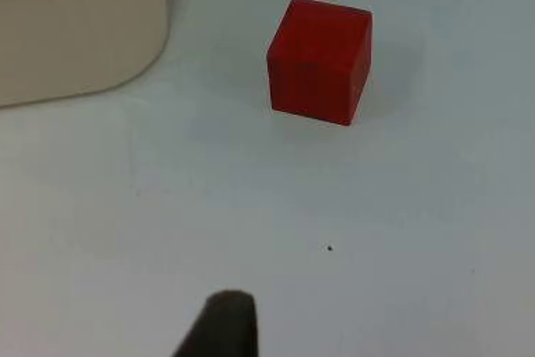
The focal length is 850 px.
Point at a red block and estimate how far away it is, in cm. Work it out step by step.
Location: (318, 53)
Edges: (306, 115), (331, 4)
Apparent span = sqrt((331 - 306)^2 + (115 - 4)^2) = 114 px
Physical span ≈ 6.7 cm
Depth = focal length * physical span / apparent span = 850 * 6.7 / 114 = 50.0 cm
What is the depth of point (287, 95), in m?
0.50
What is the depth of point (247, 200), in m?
0.47
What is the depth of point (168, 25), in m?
0.56
